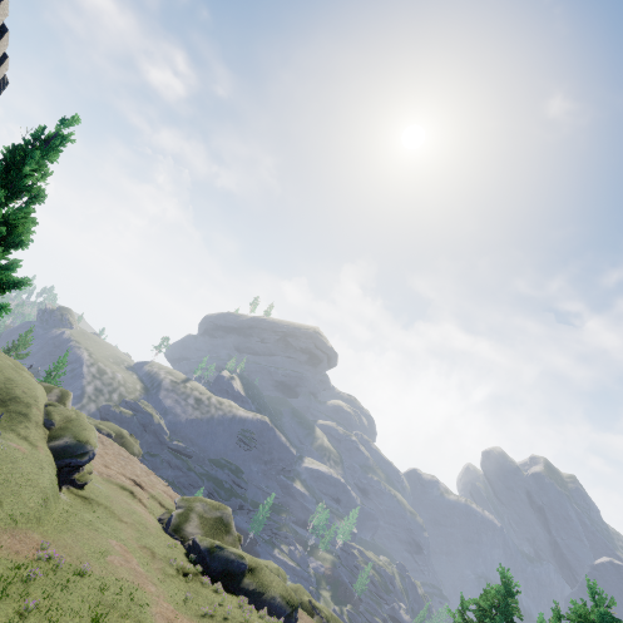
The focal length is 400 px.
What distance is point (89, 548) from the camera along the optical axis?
1035 inches

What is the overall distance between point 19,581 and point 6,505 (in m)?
6.68

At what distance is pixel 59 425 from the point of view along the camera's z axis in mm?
40580

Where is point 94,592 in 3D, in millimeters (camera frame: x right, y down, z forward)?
(-12415, 15974, 21370)

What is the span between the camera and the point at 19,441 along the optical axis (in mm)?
33259

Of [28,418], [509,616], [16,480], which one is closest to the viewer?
[509,616]

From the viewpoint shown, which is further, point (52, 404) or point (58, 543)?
point (52, 404)

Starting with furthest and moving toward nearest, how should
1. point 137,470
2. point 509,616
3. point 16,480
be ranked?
1. point 137,470
2. point 16,480
3. point 509,616

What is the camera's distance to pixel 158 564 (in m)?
31.1

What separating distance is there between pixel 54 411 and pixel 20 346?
3085 cm

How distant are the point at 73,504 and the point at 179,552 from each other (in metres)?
10.7

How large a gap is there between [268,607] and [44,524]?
17.9 metres

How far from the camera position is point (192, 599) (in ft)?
91.6

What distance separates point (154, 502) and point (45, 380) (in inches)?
1021

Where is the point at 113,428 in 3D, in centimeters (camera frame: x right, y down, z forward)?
(-3747, 2193, 7182)

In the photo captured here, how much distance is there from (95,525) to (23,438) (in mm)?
11424

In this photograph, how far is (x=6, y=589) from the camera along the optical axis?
17.2m

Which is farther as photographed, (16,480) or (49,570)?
(16,480)

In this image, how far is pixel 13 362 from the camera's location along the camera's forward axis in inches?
2127

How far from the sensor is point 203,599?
2846 centimetres

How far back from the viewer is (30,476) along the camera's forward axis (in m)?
28.3

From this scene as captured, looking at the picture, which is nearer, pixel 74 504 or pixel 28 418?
pixel 74 504

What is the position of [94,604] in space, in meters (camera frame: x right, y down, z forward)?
(-11.79, 15.85, 20.28)
